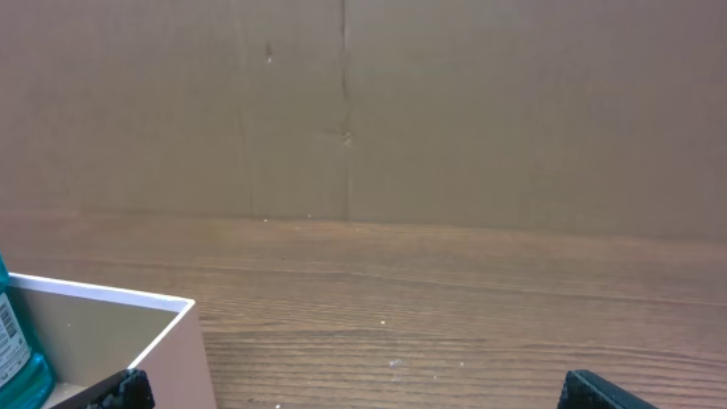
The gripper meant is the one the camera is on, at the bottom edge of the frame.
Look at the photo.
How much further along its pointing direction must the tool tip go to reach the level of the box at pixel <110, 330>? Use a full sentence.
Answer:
Along where the gripper points, the separation between its tips and the box at pixel <110, 330> is 18.1 cm.
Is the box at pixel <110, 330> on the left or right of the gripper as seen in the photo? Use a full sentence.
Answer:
To center on the box at pixel <110, 330>, the arm must translate left.
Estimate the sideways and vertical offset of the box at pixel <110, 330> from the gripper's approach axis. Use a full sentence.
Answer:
Aligning the claw with the box at pixel <110, 330> in the gripper frame takes 17.5 cm to the left and 12.0 cm down.
